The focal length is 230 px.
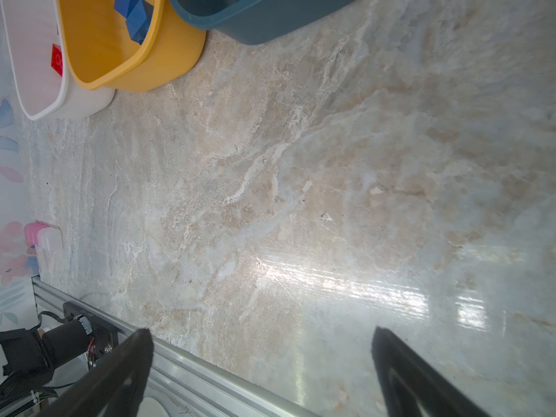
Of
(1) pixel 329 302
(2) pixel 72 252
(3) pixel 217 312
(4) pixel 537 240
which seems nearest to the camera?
(4) pixel 537 240

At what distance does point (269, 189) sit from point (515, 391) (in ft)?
0.69

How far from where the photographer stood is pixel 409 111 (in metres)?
0.16

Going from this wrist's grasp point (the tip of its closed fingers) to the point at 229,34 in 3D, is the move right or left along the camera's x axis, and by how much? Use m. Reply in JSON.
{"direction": "left", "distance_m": 0.031}

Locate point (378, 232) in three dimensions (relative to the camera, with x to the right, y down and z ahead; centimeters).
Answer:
(7.6, 1.8, 18.3)

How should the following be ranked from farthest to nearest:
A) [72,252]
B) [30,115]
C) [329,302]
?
[72,252]
[30,115]
[329,302]

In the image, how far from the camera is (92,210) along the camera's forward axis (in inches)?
15.01

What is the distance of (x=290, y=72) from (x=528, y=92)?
0.15 metres

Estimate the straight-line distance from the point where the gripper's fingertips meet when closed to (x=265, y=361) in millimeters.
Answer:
186

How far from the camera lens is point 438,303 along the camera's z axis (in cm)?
17.2

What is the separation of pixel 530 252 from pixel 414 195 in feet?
0.22

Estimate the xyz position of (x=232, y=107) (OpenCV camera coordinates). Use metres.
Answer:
(-0.045, -0.092, 0.227)

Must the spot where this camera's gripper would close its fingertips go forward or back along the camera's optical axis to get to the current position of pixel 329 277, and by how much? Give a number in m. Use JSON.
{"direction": "forward", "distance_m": 0.111}

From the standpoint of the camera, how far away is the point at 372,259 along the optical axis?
0.616 ft

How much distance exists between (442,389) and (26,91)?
1.721 ft

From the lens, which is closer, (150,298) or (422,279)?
(422,279)

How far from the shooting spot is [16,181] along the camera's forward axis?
53.9 cm

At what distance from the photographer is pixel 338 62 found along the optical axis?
0.18 m

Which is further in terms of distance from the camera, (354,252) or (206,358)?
(206,358)

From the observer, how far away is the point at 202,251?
0.891ft

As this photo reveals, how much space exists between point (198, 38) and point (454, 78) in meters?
0.21

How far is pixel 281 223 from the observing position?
0.22 meters

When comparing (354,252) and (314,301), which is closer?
(354,252)

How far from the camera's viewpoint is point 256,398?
0.26m

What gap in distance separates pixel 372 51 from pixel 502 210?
0.13 metres

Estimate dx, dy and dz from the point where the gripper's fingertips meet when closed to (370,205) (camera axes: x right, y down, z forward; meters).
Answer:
(0.077, -0.052, 0.089)

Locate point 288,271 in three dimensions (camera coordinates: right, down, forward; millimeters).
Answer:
(9, 56, 223)
